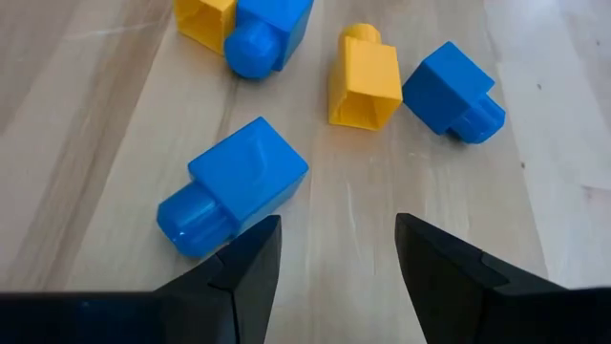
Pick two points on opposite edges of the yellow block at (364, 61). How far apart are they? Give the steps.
True size: about 6.1 cm
Opposite edges: (364, 23), (364, 129)
Size in pixels = 129 - 23 = 106 px
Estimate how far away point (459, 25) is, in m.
0.252
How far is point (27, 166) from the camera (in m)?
0.132
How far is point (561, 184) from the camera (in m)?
0.204
